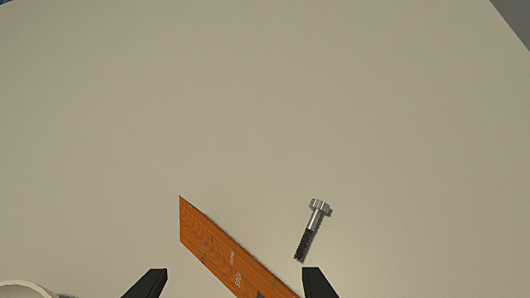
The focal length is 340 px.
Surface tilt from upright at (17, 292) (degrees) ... 19°
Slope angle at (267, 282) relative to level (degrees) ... 56°
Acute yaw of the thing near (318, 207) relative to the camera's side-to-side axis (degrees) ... 63°
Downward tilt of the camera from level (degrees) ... 57°
